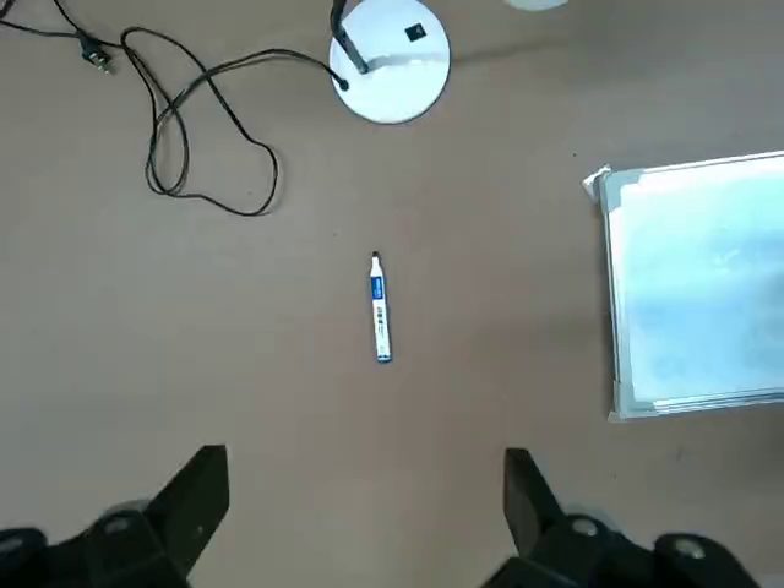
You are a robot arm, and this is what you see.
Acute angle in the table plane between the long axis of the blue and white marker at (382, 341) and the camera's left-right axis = 85 deg
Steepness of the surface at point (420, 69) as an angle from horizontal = 5 deg
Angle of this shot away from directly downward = 7 deg
